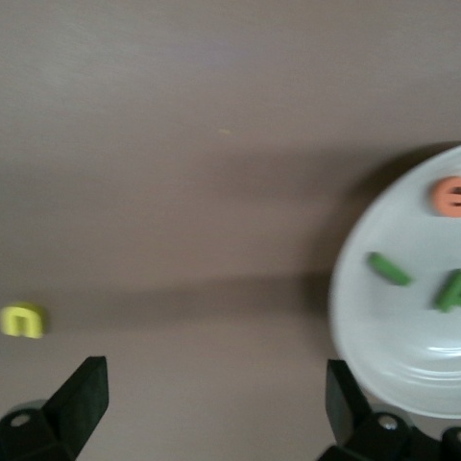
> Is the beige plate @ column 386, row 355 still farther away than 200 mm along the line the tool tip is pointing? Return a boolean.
false
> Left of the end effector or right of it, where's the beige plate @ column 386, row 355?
It's right for the beige plate @ column 386, row 355.
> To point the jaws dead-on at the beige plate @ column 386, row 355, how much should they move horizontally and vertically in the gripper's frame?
It's 115 mm to the right and 43 mm down in the gripper's frame.
